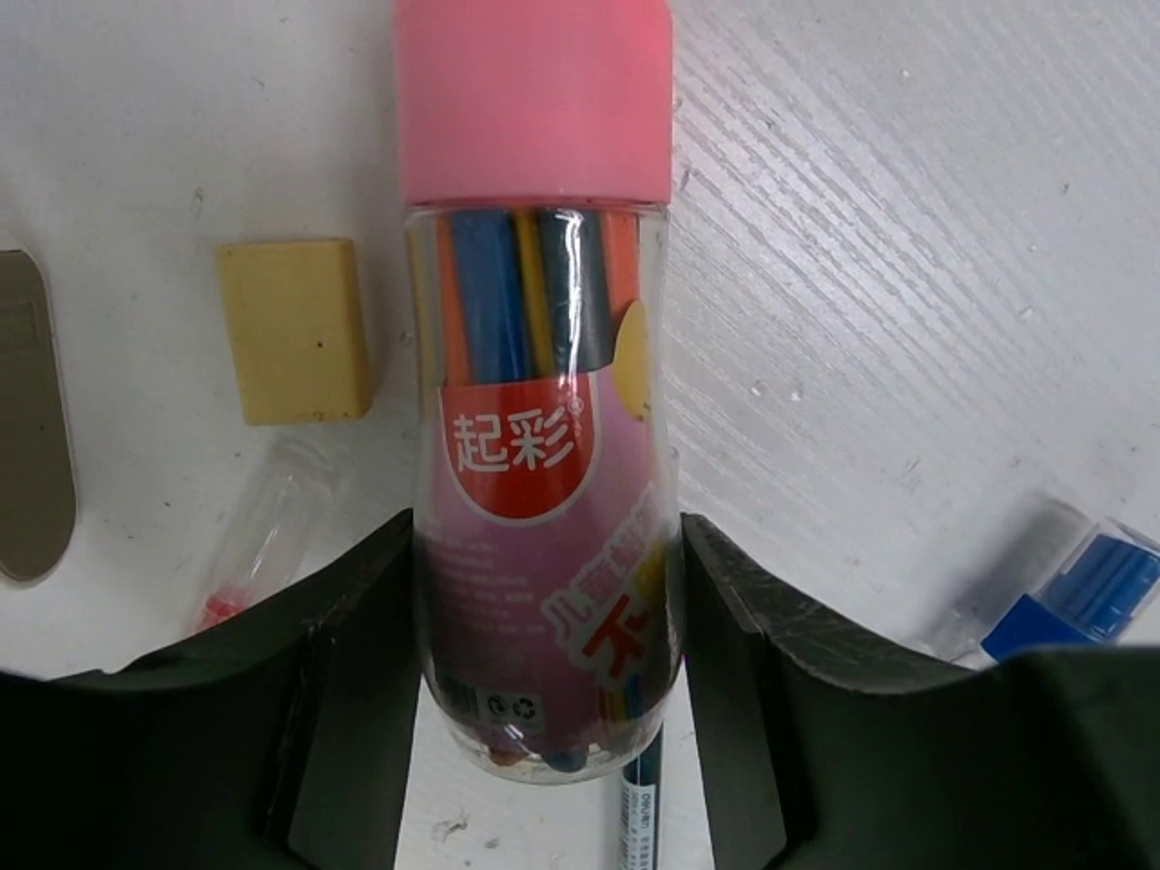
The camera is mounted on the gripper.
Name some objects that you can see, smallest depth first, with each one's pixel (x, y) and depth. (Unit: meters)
- yellow block: [294, 314]; 0.125 m
- gray oval object: [37, 483]; 0.128 m
- clear plastic tube: [272, 526]; 0.148 m

